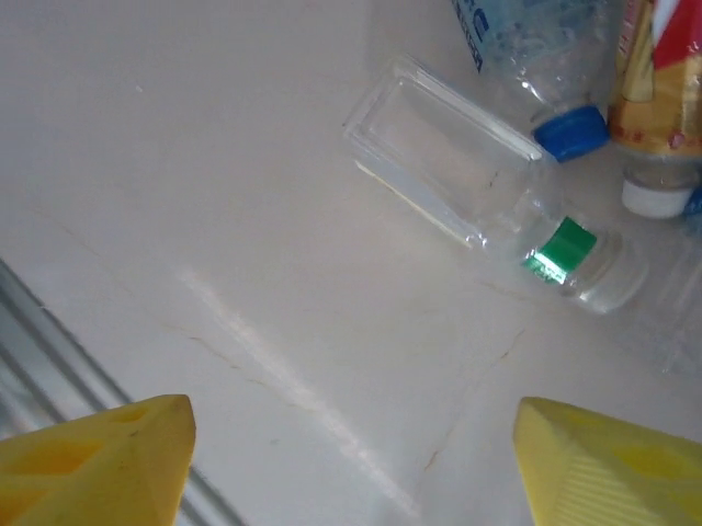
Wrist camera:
1. For someone facing the camera, would it be right to tell them the blue-capped bottle at column 538, row 55 is on their right compared to the red-and-gold bottle at column 658, row 77? Return JSON.
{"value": "yes"}
2. If the red-and-gold bottle at column 658, row 77 were pushed directly toward the centre of the photo, which way would it move in the image, right or left? Return JSON.
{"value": "left"}
3. Of two statements, 'the blue-capped bottle at column 538, row 55 is left of the centre' and 'the blue-capped bottle at column 538, row 55 is right of the centre', which is true, the first or the second? Return JSON.
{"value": "the second"}
